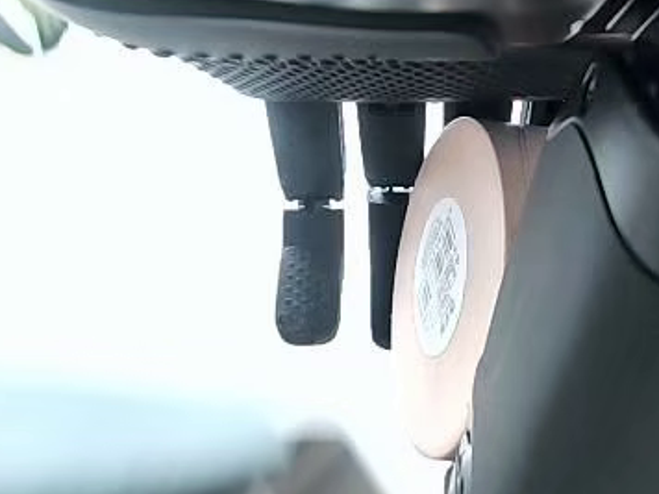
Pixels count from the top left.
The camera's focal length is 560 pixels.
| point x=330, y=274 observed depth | 149 mm |
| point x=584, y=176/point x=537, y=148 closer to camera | Point x=584, y=176 |
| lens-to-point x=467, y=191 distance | 96 mm |
